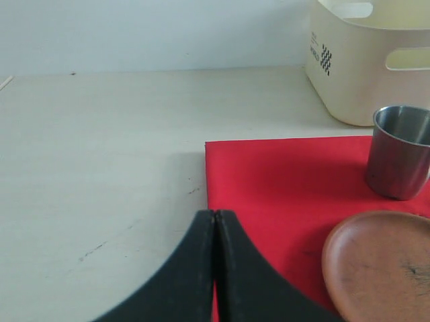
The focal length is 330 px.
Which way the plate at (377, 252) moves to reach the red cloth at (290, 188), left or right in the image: left.
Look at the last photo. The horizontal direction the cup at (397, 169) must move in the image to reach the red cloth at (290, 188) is left.
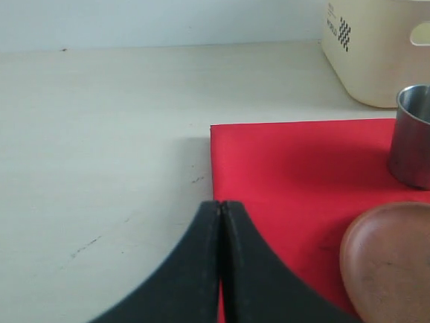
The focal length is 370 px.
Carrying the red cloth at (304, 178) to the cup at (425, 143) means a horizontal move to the right in the frame.
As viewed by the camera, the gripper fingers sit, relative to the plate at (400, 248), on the left.
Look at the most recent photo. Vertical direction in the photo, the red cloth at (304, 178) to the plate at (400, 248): down.
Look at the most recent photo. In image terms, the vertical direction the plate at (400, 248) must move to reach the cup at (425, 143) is up.
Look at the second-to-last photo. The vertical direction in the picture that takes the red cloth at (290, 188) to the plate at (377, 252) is down.
